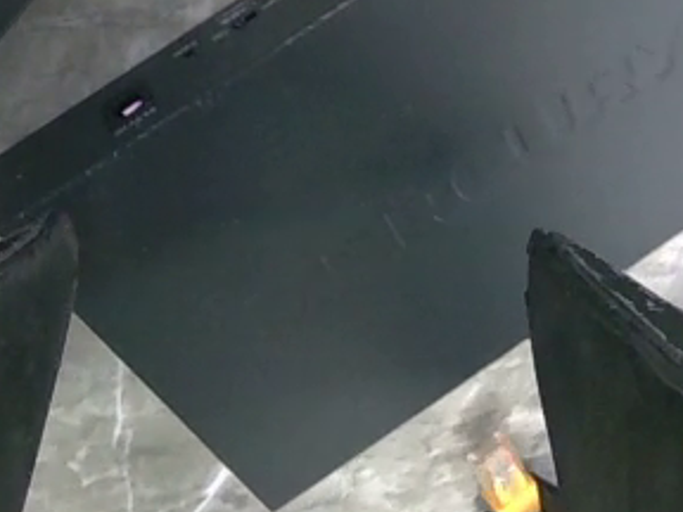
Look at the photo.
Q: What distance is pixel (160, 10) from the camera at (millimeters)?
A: Roughly 168 millimeters
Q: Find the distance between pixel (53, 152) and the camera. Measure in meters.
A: Roughly 0.163 meters
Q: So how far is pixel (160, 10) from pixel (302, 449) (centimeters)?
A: Roughly 10.1 centimeters
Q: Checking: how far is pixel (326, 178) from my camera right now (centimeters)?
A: Roughly 17.3 centimeters
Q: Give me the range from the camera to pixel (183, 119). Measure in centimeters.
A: Roughly 15.5 centimeters
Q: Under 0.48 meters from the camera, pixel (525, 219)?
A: Yep
